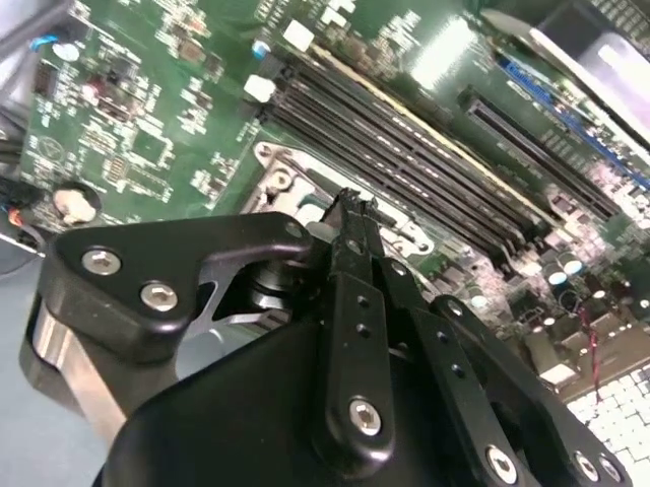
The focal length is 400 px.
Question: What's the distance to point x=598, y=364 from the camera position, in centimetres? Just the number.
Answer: 21.7

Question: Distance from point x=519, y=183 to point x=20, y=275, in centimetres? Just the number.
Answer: 25.1

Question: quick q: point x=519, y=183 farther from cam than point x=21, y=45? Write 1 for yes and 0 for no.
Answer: 1

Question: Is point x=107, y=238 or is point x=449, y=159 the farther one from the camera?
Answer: point x=449, y=159

